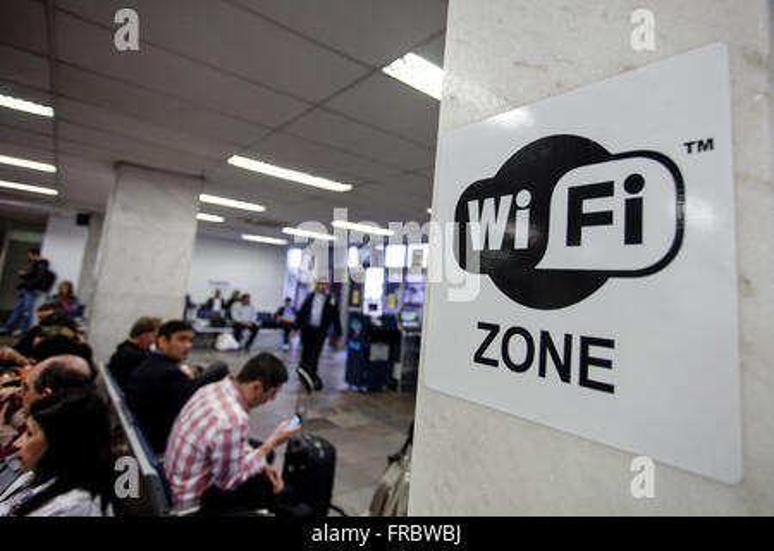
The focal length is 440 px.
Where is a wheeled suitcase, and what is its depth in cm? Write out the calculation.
Position in the image: (310, 470)
Edge pixels: (303, 434), (319, 515)
Apparent span = √((319 - 303)² + (515 - 434)²) = 83 px
True span ≈ 49.9 cm
Distance from the camera = focal length · true span / apparent span = 440 · 49.9 / 83 = 264.5 cm
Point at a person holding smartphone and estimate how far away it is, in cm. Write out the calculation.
Position in the image: (227, 446)
Edge pixels: (215, 513), (250, 359)
Apparent span = √((250 - 215)² + (513 - 359)²) = 158 px
True span ≈ 78.8 cm
Distance from the camera = focal length · true span / apparent span = 440 · 78.8 / 158 = 219.4 cm
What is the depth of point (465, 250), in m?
1.073
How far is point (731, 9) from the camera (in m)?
0.852
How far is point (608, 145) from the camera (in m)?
0.925
